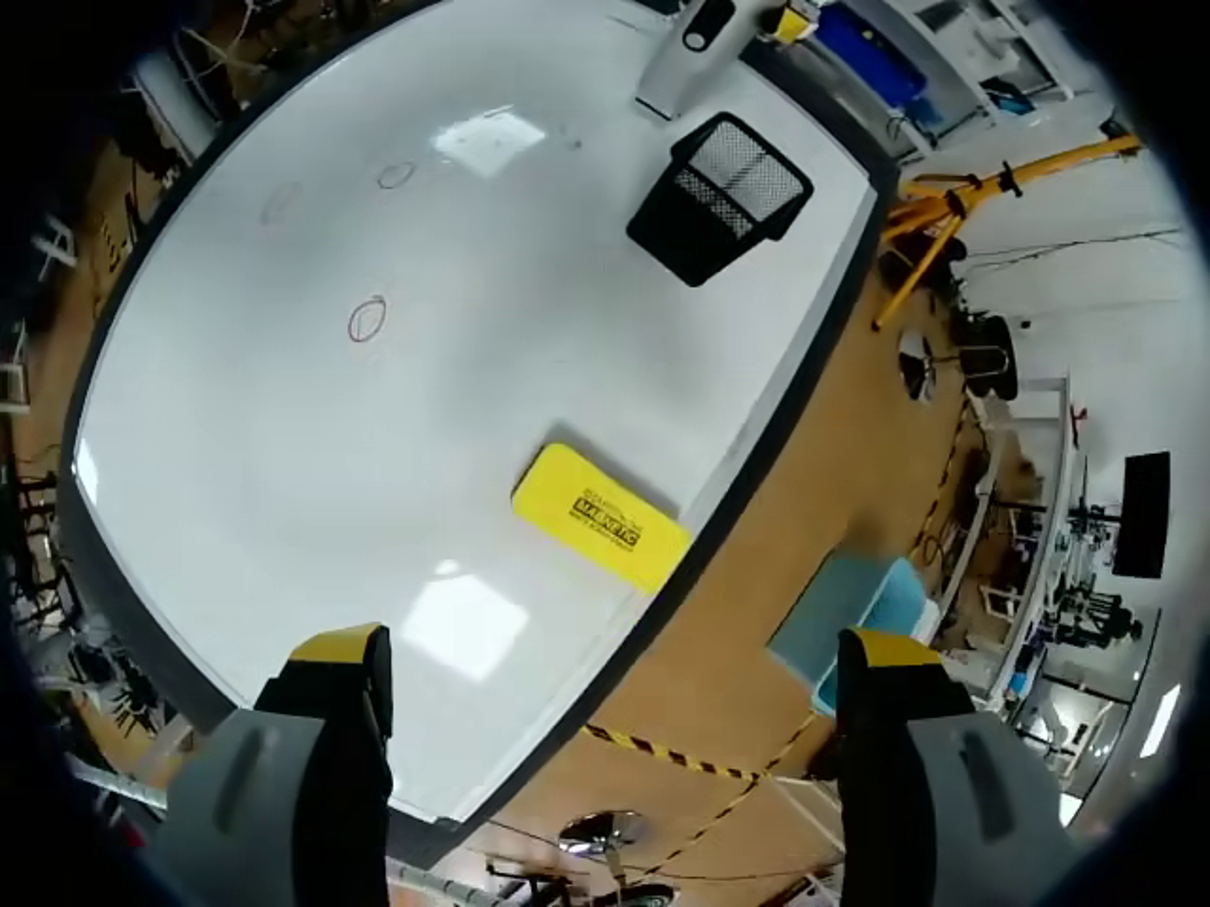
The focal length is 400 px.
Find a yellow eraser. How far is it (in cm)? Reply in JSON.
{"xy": [564, 496], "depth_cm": 22.9}
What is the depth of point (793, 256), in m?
0.30
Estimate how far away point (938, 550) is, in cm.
156.2
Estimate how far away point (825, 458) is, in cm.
128.6
